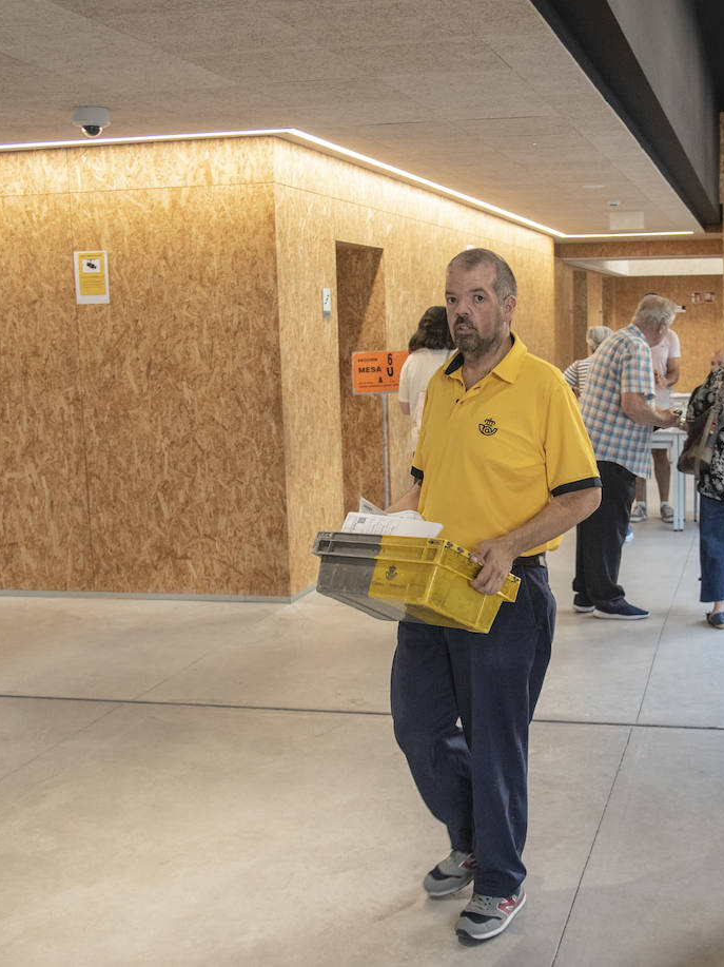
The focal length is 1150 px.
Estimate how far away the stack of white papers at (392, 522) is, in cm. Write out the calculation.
Edges: (344, 521), (443, 527)
Physical size ≈ 21.8 cm
Size in pixels = √((443 - 344)² + (527 - 521)²) = 99 px
Distance from the camera = focal length × physical size / size in pixels = 1150 × 21.8 / 99 = 253.2 cm
